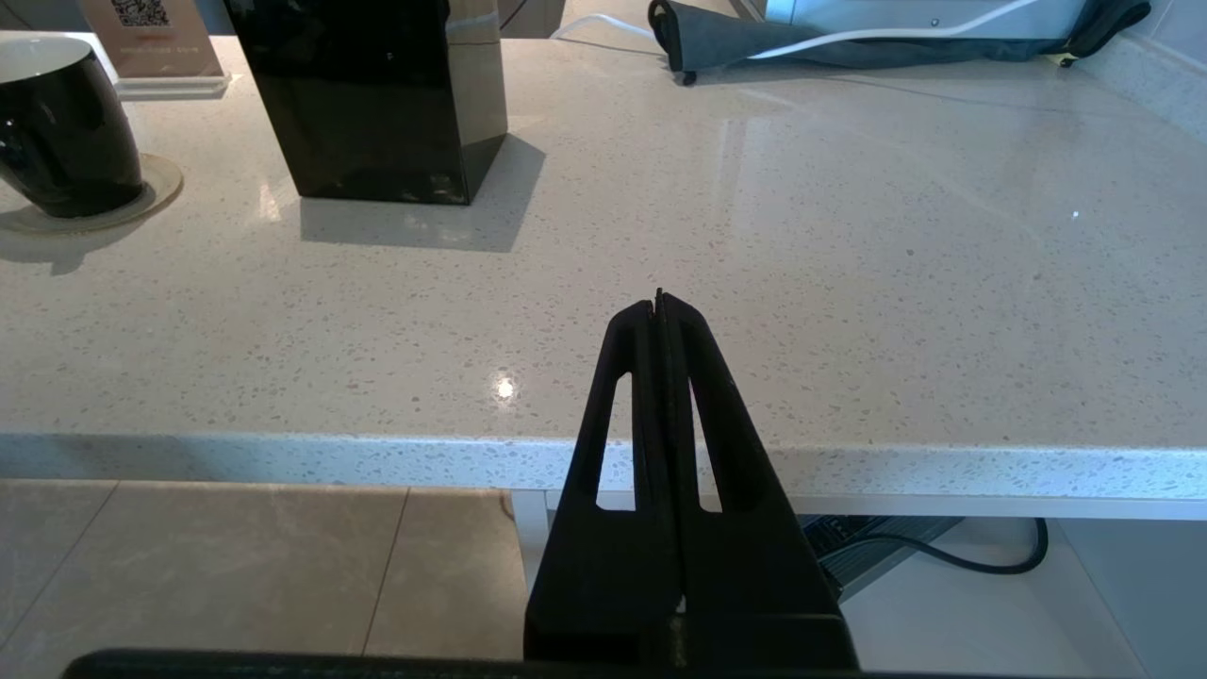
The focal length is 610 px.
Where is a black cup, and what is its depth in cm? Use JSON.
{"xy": [69, 152], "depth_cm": 39.0}
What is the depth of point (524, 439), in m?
0.298
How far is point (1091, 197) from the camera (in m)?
0.487
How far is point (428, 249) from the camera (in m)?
0.408
